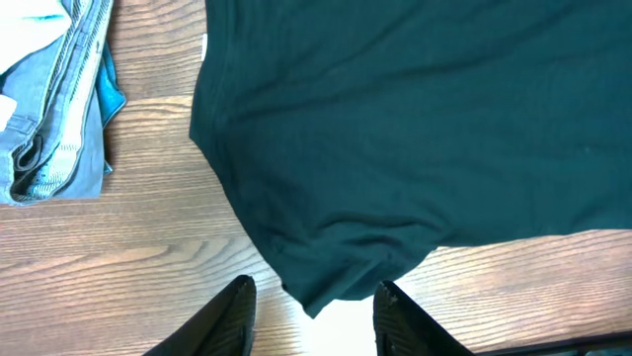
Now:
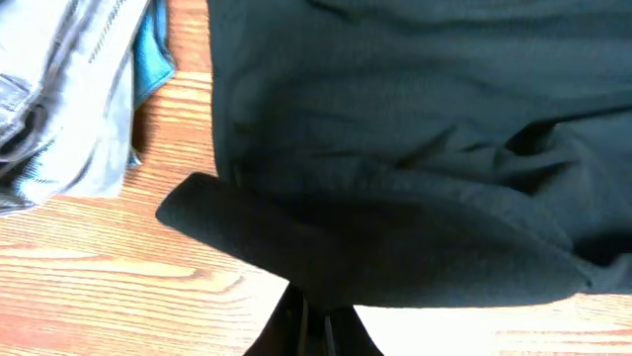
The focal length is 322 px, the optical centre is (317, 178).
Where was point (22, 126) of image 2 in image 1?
[32, 145]
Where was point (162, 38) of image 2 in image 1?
[113, 80]
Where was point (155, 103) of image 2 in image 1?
[115, 126]
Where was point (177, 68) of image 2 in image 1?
[127, 99]
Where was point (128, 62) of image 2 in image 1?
[95, 97]
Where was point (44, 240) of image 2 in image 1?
[41, 254]
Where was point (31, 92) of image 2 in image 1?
[38, 122]
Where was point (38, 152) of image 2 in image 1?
[42, 165]
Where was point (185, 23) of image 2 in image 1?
[127, 68]
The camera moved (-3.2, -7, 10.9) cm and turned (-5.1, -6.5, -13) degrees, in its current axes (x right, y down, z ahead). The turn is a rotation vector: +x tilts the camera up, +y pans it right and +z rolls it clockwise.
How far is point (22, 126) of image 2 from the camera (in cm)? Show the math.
Same point in image 1: (32, 145)
Lens distortion: small
Corrected for the turn = (32, 145) rotated by (5.1, 6.5, 13) degrees = (103, 64)
Disparity in x = 103 - 22 = 81 px
Pixels from centre = 103 - 317 = -214 px
Depth = (focal length * move right - pixels from centre * move ahead) / disparity = (322 * (-3.2) - (-214) * 10.9) / 81 = (-1030.4 - (-2332.6)) / 81 = 1302.2 / 81 = 16.1 cm
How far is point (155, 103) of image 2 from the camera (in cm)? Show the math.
Same point in image 1: (115, 126)
Lens distortion: small
Corrected for the turn = (115, 126) rotated by (5.1, 6.5, 13) degrees = (177, 61)
Disparity in y = 61 - 103 = -42 px
Pixels from centre = 61 - 178 = -117 px
Depth = (focal length * move down - pixels from centre * move ahead) / disparity = (322 * (-7) - (-117) * 10.9) / (-42) = (-2254 - (-1275.3)) / (-42) = -978.7 / (-42) = 23.3 cm
